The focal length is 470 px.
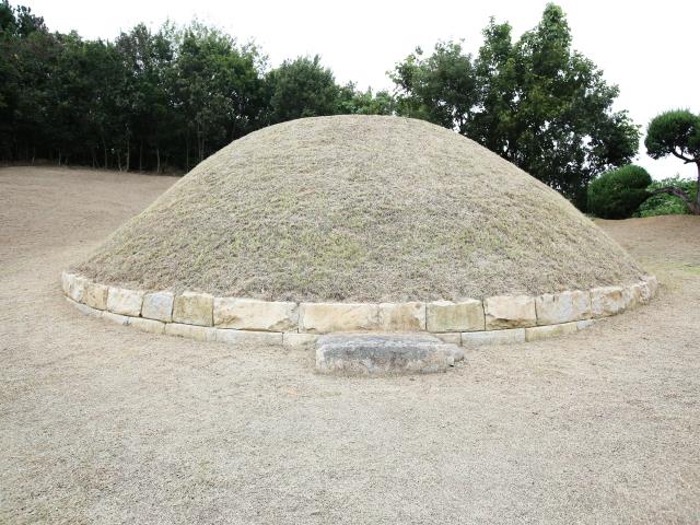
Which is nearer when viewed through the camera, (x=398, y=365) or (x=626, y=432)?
(x=626, y=432)

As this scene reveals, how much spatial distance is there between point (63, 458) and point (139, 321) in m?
2.83

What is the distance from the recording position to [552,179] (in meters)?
19.3

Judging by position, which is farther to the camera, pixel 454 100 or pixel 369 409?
pixel 454 100

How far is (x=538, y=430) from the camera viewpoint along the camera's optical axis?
321cm

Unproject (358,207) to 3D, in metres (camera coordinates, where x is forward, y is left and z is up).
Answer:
(6.09, -0.11, 0.72)

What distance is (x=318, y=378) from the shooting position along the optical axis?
13.5 feet

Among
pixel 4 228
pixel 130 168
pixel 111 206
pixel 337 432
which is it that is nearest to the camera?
pixel 337 432

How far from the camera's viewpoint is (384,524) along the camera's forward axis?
7.53 feet

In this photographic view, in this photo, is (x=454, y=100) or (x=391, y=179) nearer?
(x=391, y=179)

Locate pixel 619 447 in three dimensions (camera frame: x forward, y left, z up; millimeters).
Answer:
(2969, -1718, -1182)

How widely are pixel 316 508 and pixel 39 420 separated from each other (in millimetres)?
2291

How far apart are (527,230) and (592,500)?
4278mm

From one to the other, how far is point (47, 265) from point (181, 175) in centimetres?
1688

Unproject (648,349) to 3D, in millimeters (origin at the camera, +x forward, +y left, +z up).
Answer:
(4879, -3122, -911)

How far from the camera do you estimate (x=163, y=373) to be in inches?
170

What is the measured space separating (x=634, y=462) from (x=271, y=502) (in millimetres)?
2160

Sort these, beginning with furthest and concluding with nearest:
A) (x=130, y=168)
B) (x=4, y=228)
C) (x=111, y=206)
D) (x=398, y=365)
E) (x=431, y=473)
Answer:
(x=130, y=168) > (x=111, y=206) > (x=4, y=228) > (x=398, y=365) > (x=431, y=473)

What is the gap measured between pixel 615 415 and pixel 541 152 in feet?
56.2

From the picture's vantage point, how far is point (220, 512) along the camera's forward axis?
239 cm

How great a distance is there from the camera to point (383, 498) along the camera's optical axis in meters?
2.50

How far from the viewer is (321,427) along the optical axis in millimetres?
3270

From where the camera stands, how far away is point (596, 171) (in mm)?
19641
